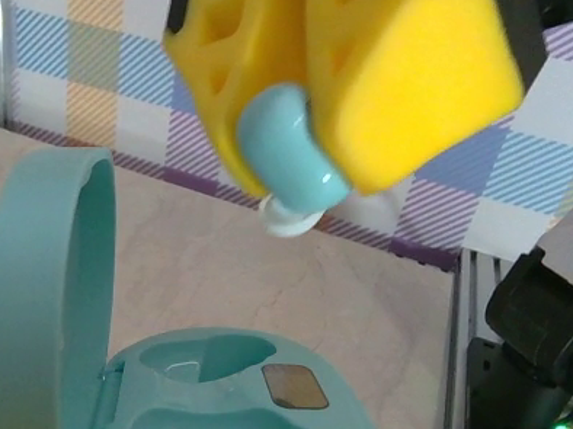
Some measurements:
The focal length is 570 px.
Seen from the camera, pixel (448, 189) lies at a depth of 0.761 m.
The nearer to the camera, of pixel (2, 92) and pixel (160, 410), is pixel (160, 410).
The camera depth at pixel (546, 150) is 0.713 m.
